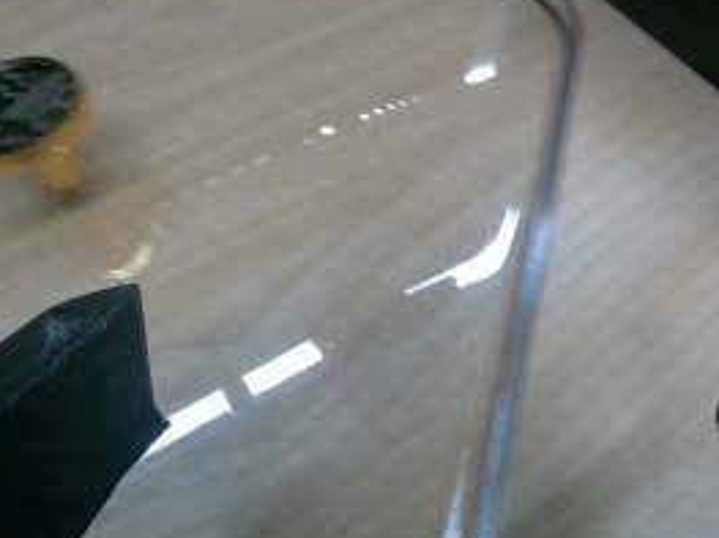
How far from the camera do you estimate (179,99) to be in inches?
7.25

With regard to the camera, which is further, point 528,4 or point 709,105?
point 528,4

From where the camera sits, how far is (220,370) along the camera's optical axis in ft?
0.451

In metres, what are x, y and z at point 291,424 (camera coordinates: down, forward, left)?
(0.034, 0.130, 0.015)

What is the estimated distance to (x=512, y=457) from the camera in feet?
0.402

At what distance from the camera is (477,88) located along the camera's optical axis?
17.9 cm

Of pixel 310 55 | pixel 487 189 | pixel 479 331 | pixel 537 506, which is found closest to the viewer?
pixel 537 506

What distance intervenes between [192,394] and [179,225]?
4.8cm

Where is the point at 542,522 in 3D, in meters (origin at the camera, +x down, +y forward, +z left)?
(0.051, 0.116, -0.037)

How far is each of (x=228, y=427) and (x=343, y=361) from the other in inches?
1.15

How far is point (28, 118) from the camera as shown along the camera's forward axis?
0.445 ft

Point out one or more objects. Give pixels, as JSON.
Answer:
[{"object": "glass lid", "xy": [345, 304]}]

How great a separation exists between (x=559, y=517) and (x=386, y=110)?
118 mm

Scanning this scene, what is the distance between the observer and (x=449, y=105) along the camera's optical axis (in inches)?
6.93

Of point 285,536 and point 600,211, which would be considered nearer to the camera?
point 285,536

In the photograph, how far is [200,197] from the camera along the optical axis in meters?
0.164

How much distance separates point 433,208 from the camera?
15.7 cm

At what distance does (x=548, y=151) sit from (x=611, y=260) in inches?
1.47
